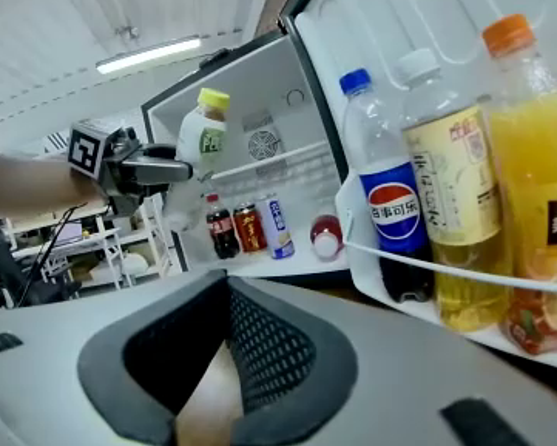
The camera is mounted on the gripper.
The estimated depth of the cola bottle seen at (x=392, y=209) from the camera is 21.6 cm.
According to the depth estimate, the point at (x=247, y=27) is 209.3 cm from the camera.
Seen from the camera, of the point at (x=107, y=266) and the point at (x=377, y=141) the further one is the point at (x=107, y=266).
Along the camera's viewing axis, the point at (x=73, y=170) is 24.9 cm out.
